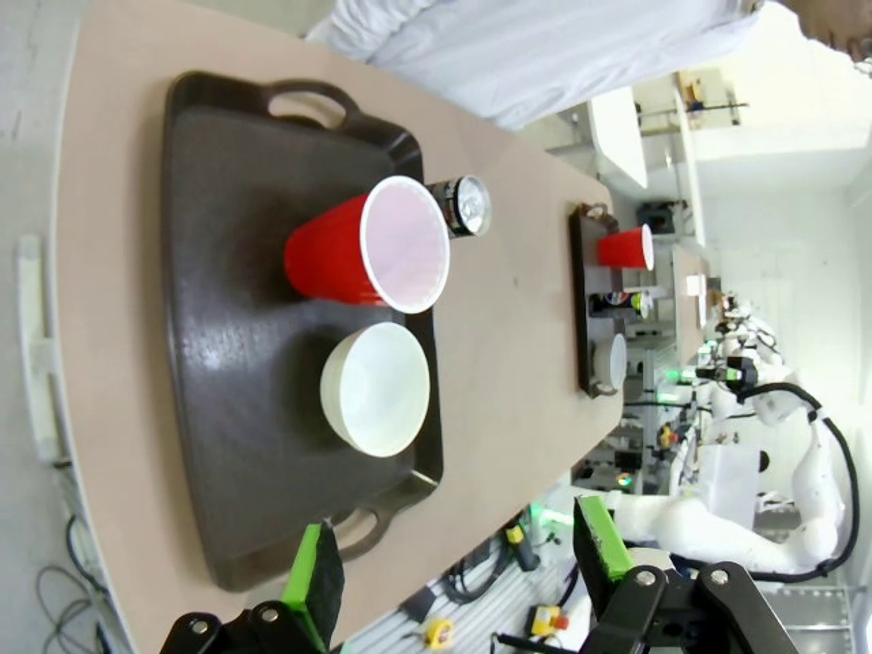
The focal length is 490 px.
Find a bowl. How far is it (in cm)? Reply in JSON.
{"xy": [376, 388], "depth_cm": 43.0}
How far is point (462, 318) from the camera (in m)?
0.630
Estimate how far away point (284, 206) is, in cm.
41.1
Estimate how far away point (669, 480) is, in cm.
238.6
